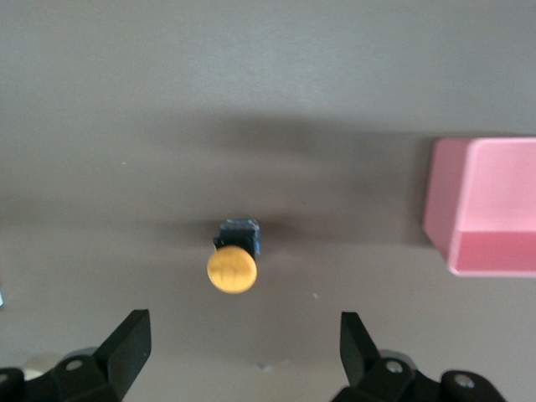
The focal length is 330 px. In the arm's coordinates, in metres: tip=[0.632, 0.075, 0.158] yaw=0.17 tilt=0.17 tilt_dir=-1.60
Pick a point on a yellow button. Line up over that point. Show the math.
Yellow button: pixel (231, 267)
Where the gripper would land: (262, 216)
Gap right in the picture ~ -0.021 m
Gap up in the picture ~ -0.016 m
Picture right, in the arm's axes = (cos(yaw), sin(yaw)) = (cos(0.17), sin(0.17)) = (0.986, 0.169)
Picture up, in the arm's axes = (-sin(yaw), cos(yaw)) = (-0.169, 0.986)
Move = gap right * picture right + gap up * picture up = -0.021 * (0.986, 0.169) + (-0.016) * (-0.169, 0.986) = (-0.018, -0.019) m
Target = tip + move = (0.632, 0.075) + (-0.018, -0.019) = (0.614, 0.056) m
Distance to move = sqrt((-0.018)**2 + (-0.019)**2) = 0.026 m
Lined up already (within 0.02 m)? 0.026 >= 0.02, so no
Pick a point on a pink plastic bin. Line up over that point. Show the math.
Pink plastic bin: pixel (481, 200)
Where the gripper would land: (262, 216)
Gap right in the picture ~ 0.212 m
Gap up in the picture ~ 0.016 m
Picture right, in the arm's axes = (cos(yaw), sin(yaw)) = (cos(0.17), sin(0.17)) = (0.986, 0.169)
Picture up, in the arm's axes = (-sin(yaw), cos(yaw)) = (-0.169, 0.986)
Move = gap right * picture right + gap up * picture up = 0.212 * (0.986, 0.169) + 0.016 * (-0.169, 0.986) = (0.206, 0.052) m
Target = tip + move = (0.632, 0.075) + (0.206, 0.052) = (0.838, 0.127) m
Distance to move = sqrt(0.206**2 + 0.052**2) = 0.212 m
Lined up already (within 0.02 m)? 0.212 >= 0.02, so no
